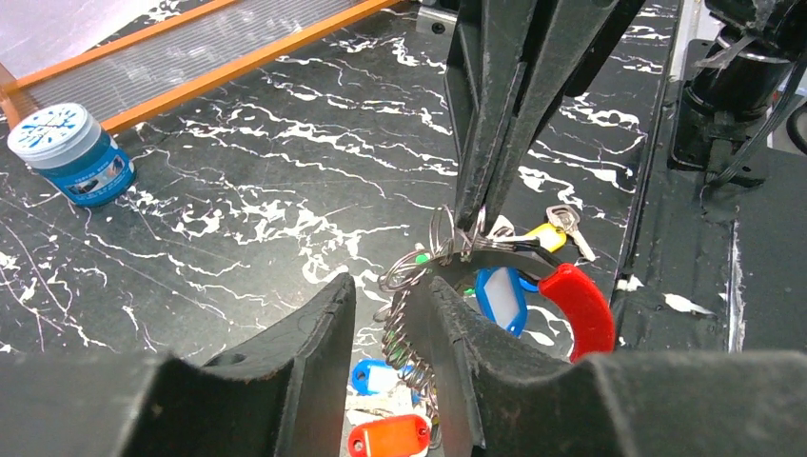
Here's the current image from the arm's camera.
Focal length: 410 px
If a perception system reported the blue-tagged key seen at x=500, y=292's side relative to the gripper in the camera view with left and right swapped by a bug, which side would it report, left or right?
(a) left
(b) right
a
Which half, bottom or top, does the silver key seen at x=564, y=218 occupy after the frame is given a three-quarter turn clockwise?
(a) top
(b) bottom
a
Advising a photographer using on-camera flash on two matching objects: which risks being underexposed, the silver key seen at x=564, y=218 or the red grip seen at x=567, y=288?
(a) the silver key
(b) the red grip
a
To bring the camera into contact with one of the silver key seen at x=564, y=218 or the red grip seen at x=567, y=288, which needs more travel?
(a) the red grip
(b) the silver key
b
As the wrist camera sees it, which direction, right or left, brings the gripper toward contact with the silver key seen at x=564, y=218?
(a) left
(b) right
b
